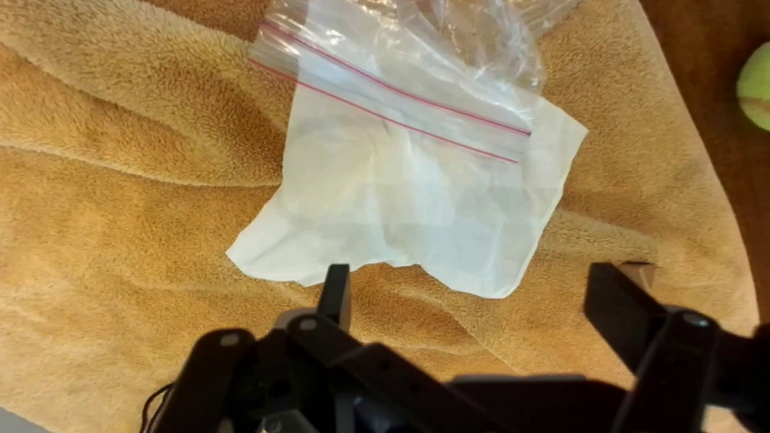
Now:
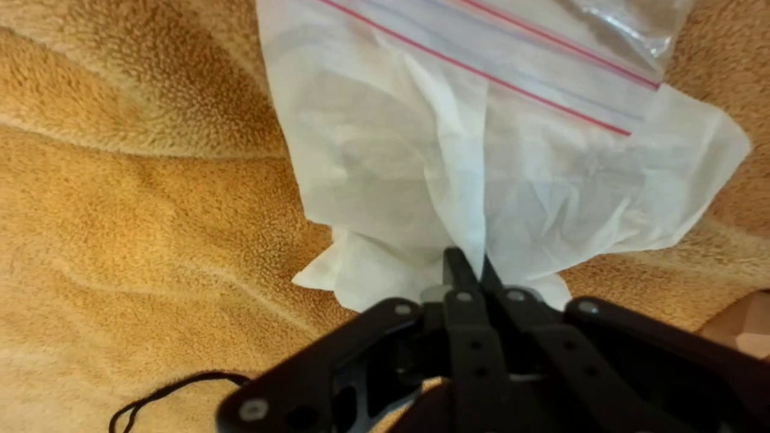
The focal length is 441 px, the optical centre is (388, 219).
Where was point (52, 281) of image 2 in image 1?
[114, 284]
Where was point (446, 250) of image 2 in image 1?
moved
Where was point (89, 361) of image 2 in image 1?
[134, 350]
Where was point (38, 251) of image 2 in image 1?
[107, 260]
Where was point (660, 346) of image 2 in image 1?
on the gripper
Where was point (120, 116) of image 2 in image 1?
[197, 162]
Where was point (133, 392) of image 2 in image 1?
[169, 375]
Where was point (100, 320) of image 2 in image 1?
[148, 315]
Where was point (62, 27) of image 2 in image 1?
[175, 111]
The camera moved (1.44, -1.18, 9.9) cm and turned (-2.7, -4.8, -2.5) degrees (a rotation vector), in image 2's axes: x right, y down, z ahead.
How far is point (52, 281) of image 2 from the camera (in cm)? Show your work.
Same point in image 1: (114, 284)
Lens distortion: small
Corrected for the turn = (114, 284) rotated by (2.7, 4.8, 2.5) degrees = (162, 250)
Parallax in x = 162 − 52 = 110 px
Pixels from centre = 162 − 388 = -226 px
Depth = (focal length × move right − pixels from centre × move ahead) ÷ parallax = (441 × 1.44 − (-226) × 9.9) ÷ 110 = (635.04 − (-2237.4)) ÷ 110 = 2872.44 ÷ 110 = 26.1 cm
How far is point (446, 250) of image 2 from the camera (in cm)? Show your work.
Same point in image 1: it moved, so can't triangulate
Estimated depth ≈ 16.5 cm
